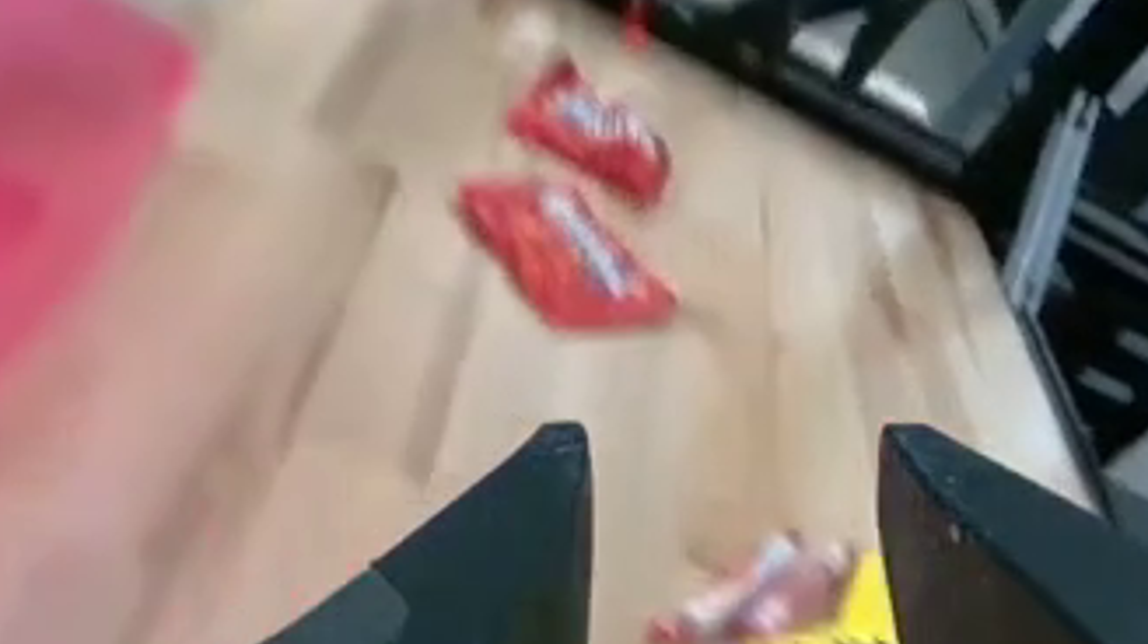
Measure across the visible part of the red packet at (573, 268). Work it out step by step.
True span ≈ 8.7 cm
Edge pixels: (491, 180), (627, 326)
Apparent span = √((627 − 491)² + (326 − 180)²) = 200 px
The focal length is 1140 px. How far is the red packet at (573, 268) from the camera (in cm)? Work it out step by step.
Depth = focal length × true span / apparent span = 1140 × 8.7 / 200 = 49.6 cm
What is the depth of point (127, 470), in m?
0.29
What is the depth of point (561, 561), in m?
0.08
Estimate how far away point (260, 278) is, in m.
0.37
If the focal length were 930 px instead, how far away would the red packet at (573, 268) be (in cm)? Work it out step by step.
Depth = focal length × true span / apparent span = 930 × 8.7 / 200 = 40.5 cm
